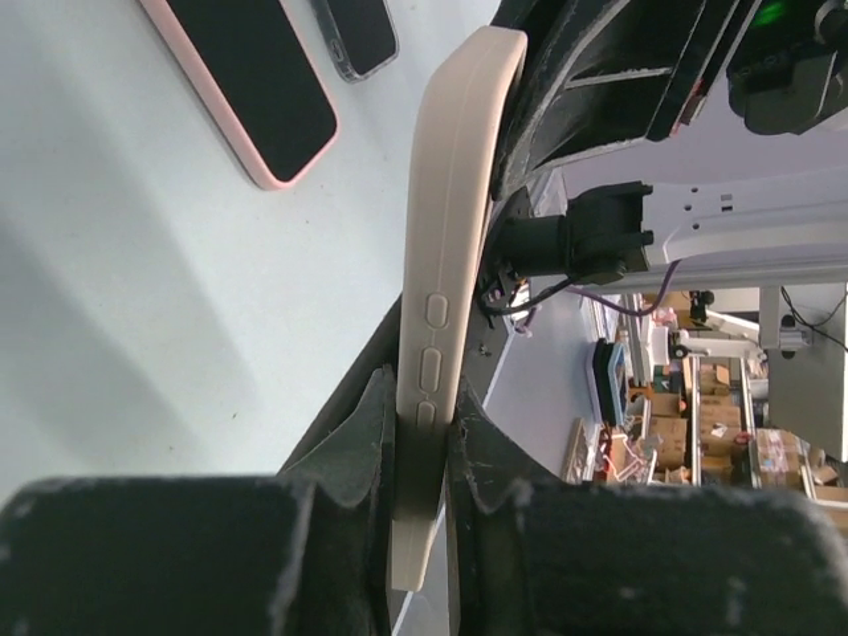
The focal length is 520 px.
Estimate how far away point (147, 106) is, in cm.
21.1
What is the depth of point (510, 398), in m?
0.569
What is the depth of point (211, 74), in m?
0.225
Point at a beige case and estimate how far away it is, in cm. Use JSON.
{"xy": [467, 93], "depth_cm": 7.7}
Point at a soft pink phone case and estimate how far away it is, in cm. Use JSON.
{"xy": [172, 32], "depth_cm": 21.4}
